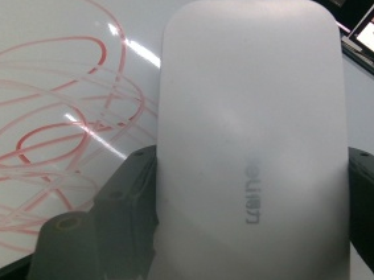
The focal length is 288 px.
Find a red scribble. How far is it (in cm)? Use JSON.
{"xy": [27, 141], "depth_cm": 12.1}
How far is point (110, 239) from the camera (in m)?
0.070
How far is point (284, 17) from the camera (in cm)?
9.2
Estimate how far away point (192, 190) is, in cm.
8.6
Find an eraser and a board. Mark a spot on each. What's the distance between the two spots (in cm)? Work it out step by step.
Eraser: at (253, 148), depth ≈ 8.6 cm
Board: at (27, 29), depth ≈ 12.5 cm
Offset in the image plane ≈ 10.8 cm
Depth offset = 12.5 − 8.6 = 3.9 cm
Straight-line distance = √(offset in the image plane² + depth offset²) = √(10.8² + 3.9²) = 11.5 cm
